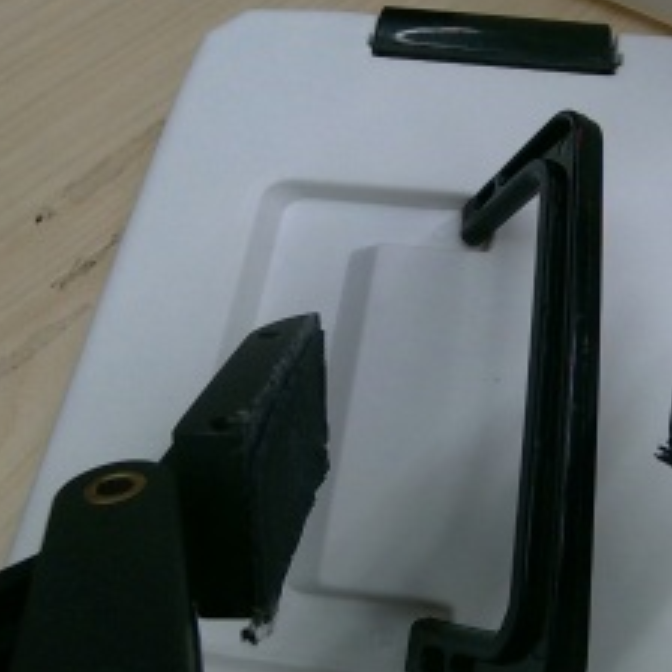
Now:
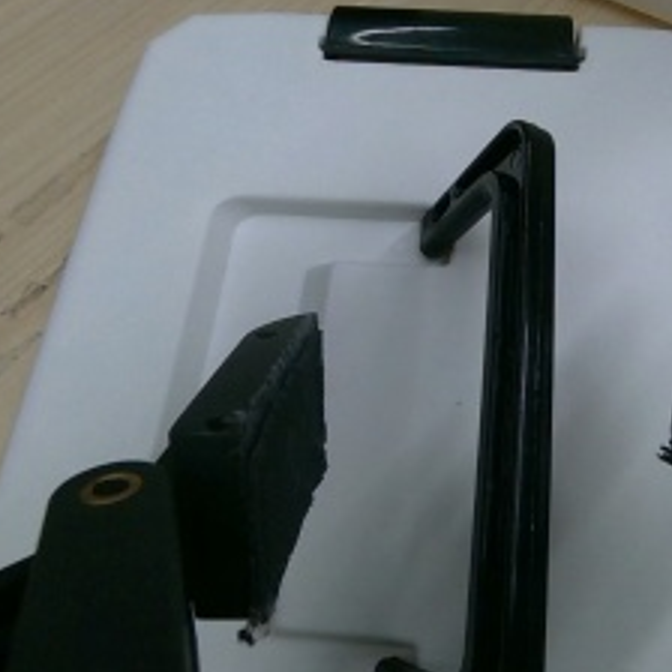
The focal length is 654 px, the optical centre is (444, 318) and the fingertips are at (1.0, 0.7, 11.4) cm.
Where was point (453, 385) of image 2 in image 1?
[490, 364]
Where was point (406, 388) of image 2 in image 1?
[445, 366]
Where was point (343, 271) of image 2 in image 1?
[388, 253]
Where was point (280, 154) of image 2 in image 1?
[329, 142]
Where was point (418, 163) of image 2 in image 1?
[460, 155]
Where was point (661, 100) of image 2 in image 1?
out of view
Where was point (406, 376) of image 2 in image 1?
[446, 355]
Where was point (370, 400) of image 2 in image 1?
[411, 377]
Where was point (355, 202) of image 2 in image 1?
[400, 189]
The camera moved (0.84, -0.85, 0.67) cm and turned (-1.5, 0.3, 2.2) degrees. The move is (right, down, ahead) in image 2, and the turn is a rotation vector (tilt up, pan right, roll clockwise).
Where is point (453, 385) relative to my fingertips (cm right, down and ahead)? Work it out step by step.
In image 1: (490, 364)
Lens distortion: small
With the camera's turn undone = (490, 364) rotated by (1.5, -0.3, -2.2) degrees = (488, 345)
Shift in y = 345 - 385 = -40 px
Pixels from centre = 345 - 318 = 27 px
Depth = (focal length * move down - pixels from centre * move ahead) / shift = (654 * (-0.85) - 27 * 0.67) / (-40) = (-555.9 - 18.09) / (-40) = -573.99 / (-40) = 14.3 cm
Right of the camera = (x - centre x) * depth / focal length = (453 - 444) * 14.3 / 654 = 0.2 cm
Down from the camera = (y - centre y) * depth / focal length = (385 - 318) * 14.3 / 654 = 1.5 cm
Offset = (right, down, depth) - fingertips = (0.2, 1.5, 14.3) - (1.0, 0.7, 11.4) = (-0.8, 0.8, 2.9) cm
Between the fingers? no
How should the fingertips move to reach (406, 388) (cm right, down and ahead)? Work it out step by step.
In image 1: (445, 366)
Lens distortion: small
With the camera's turn undone = (445, 366) rotated by (1.5, -0.3, -2.2) degrees = (443, 349)
Shift in y = 349 - 388 = -39 px
Pixels from centre = 349 - 318 = 31 px
Depth = (focal length * move down - pixels from centre * move ahead) / shift = (654 * (-0.85) - 31 * 0.67) / (-39) = (-555.9 - 20.77) / (-39) = -576.67 / (-39) = 14.8 cm
Right of the camera = (x - centre x) * depth / focal length = (406 - 444) * 14.8 / 654 = -0.9 cm
Down from the camera = (y - centre y) * depth / focal length = (388 - 318) * 14.8 / 654 = 1.6 cm
Offset = (right, down, depth) - fingertips = (-0.9, 1.6, 14.8) - (1.0, 0.7, 11.4) = (-1.9, 0.9, 3.4) cm
Between the fingers? no
